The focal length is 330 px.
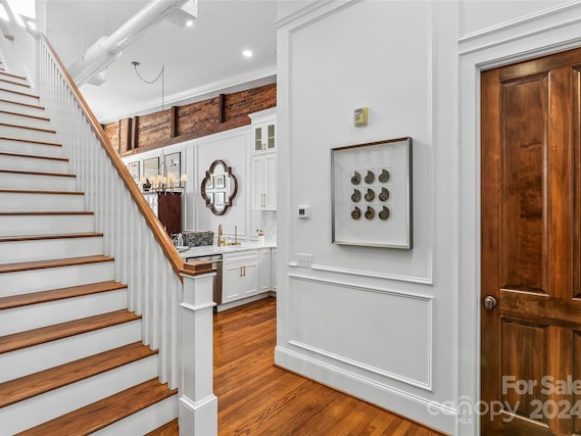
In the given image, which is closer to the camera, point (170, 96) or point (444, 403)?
point (444, 403)

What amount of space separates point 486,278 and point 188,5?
12.3 feet

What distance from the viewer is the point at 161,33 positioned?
472 cm

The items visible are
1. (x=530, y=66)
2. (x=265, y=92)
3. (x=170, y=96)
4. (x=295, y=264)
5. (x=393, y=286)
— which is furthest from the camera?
(x=170, y=96)

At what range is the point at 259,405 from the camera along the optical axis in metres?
2.45

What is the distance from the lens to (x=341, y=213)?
2640 millimetres

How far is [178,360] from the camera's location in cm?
203

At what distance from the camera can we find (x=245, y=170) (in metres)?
6.24

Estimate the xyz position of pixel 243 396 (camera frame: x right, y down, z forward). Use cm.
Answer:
(-37, 140, 257)

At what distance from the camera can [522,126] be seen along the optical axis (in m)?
1.98

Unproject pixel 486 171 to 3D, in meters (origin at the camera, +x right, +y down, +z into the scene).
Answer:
(1.21, -0.29, 2.07)

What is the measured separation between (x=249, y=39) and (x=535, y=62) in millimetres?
4021

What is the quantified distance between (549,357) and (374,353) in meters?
1.05

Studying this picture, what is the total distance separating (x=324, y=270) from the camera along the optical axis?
2779 mm

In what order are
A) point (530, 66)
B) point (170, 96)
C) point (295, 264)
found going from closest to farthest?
point (530, 66) → point (295, 264) → point (170, 96)

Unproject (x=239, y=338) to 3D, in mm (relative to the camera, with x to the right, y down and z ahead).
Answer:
(-585, 1371, 3738)

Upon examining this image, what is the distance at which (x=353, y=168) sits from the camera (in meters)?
2.57

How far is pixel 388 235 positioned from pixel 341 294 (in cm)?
64

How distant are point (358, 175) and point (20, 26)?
4.89 meters

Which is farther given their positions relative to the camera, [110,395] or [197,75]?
[197,75]

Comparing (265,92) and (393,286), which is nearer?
(393,286)

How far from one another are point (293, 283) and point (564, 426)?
1957 millimetres

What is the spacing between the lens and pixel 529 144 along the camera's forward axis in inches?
77.0
